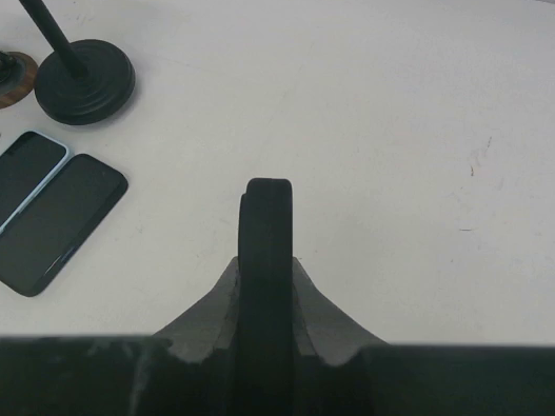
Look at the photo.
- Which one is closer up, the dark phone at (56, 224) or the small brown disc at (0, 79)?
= dark phone
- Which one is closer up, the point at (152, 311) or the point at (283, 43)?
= point at (152, 311)
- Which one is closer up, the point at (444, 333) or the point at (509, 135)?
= point at (444, 333)
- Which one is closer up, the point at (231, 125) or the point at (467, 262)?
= point at (467, 262)
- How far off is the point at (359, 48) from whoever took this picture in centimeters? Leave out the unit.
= 50.8
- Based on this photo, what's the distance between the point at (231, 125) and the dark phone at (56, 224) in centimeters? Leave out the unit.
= 20.9
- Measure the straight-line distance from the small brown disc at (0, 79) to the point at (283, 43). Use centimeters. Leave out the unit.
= 35.3
